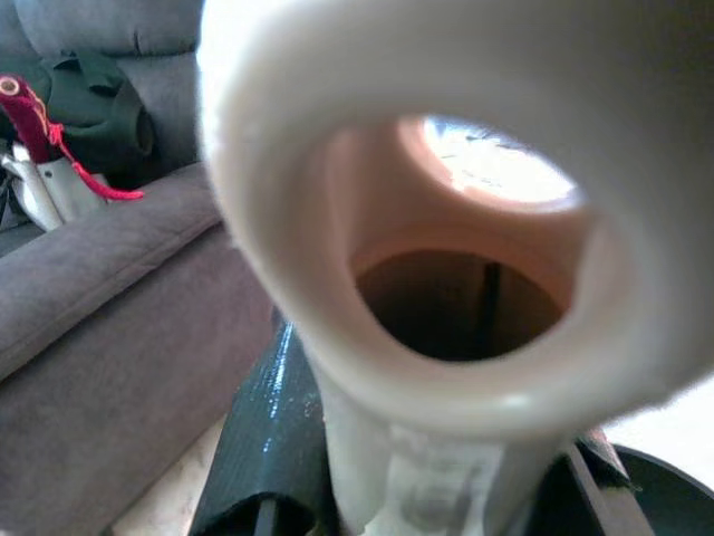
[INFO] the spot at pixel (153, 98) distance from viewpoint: 76 cm.
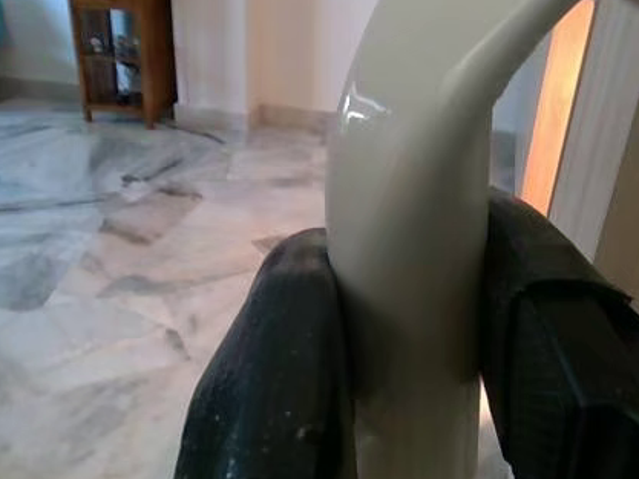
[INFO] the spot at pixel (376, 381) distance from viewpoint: 8 cm.
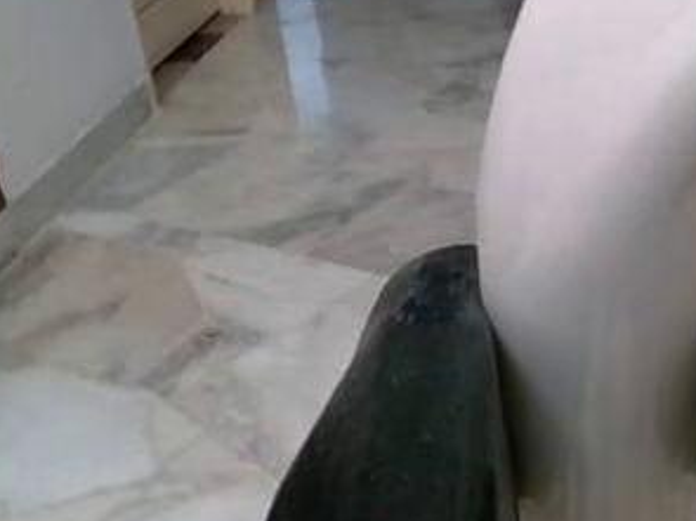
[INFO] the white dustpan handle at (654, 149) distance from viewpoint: 6 cm.
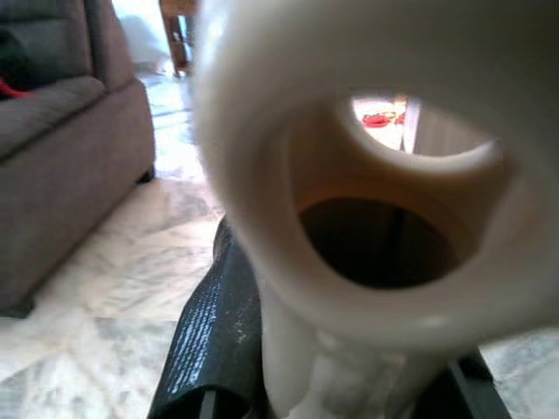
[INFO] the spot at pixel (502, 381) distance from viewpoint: 81 cm.
